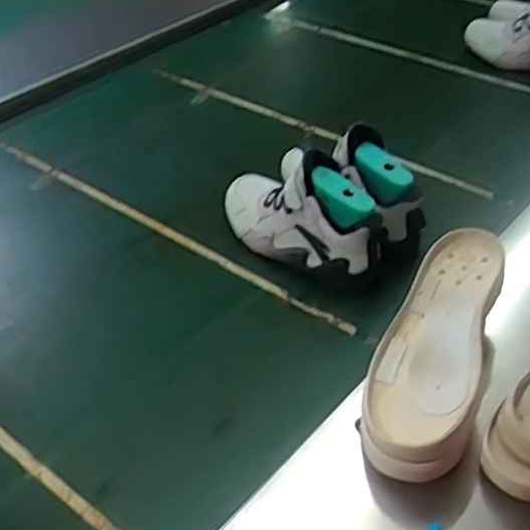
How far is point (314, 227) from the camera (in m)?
0.728
